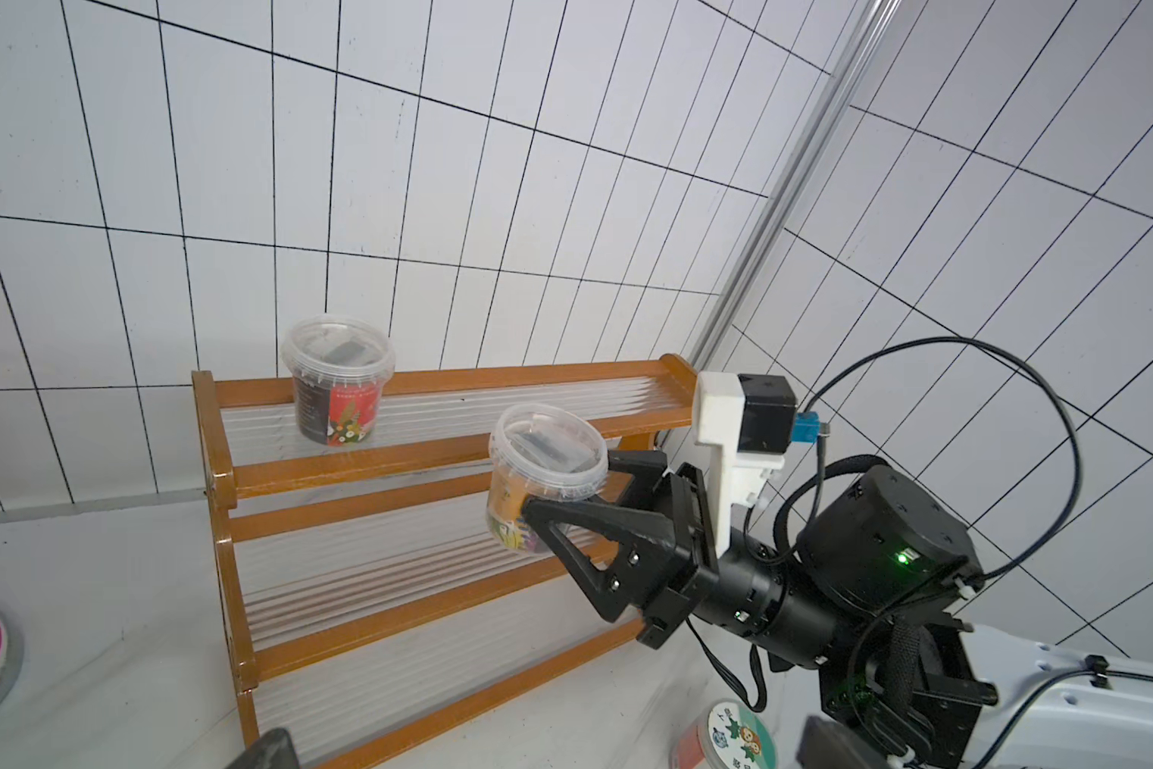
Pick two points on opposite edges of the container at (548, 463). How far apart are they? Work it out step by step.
Real size ≈ 6.2 cm
Edges: (492, 476), (606, 480)
Size in the image = √((606 − 492)² + (480 − 476)²) = 114 px
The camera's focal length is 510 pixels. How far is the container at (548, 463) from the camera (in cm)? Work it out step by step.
Depth = focal length × real size / size in the image = 510 × 6.2 / 114 = 27.7 cm
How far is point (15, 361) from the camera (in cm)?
44.8
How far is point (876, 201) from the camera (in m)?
0.73
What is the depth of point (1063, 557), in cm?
59.3
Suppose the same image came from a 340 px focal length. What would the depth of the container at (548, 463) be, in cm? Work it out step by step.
Depth = focal length × real size / size in the image = 340 × 6.2 / 114 = 18.5 cm
